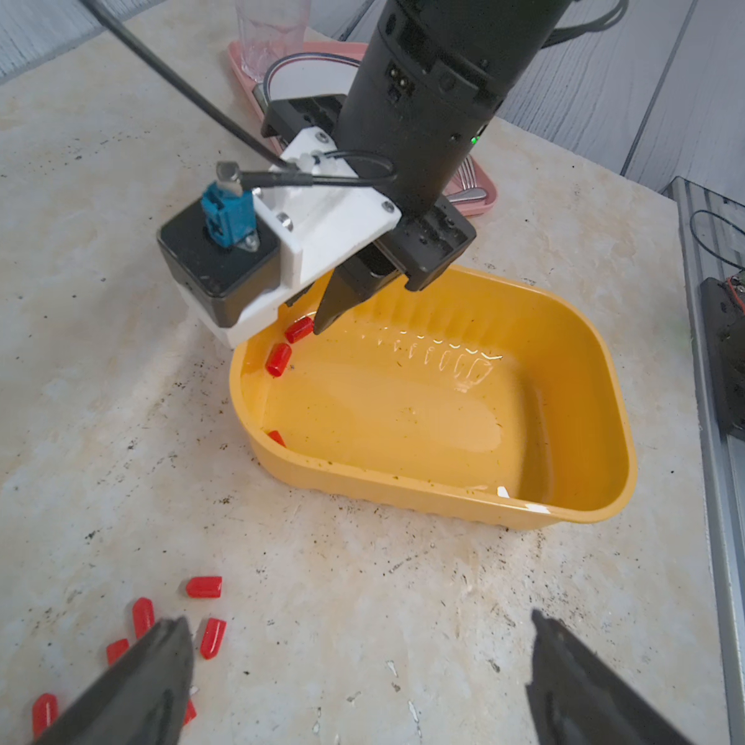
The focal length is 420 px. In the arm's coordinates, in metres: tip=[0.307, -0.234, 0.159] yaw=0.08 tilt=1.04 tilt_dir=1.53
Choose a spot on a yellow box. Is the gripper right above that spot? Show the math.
Yellow box: pixel (449, 405)
Spot straight below the gripper: (290, 653)
Error right in the picture ≈ 0.108 m
Error up in the picture ≈ 0.151 m
Picture right, in the arm's axes = (cos(yaw), sin(yaw)) = (cos(0.08), sin(0.08)) = (0.997, 0.080)
Picture up, in the arm's axes = (-sin(yaw), cos(yaw)) = (-0.080, 0.997)
Move = error right × picture right + error up × picture up = 0.108 × (0.997, 0.080) + 0.151 × (-0.080, 0.997) = (0.096, 0.159) m
New position = tip + move = (0.307, -0.234) + (0.096, 0.159) = (0.403, -0.075) m
Distance to move = √(0.096² + 0.159²) = 0.186 m
Lined up (within 0.02 m)? 0.186 ≥ 0.02, so no
